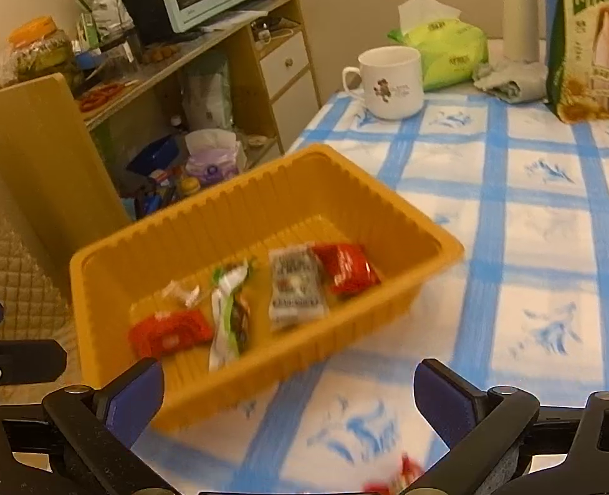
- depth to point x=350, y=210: 16.9 in.
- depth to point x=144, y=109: 52.0 in.
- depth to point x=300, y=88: 55.8 in.
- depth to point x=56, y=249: 41.5 in.
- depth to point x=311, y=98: 59.0 in.
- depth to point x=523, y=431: 3.0 in.
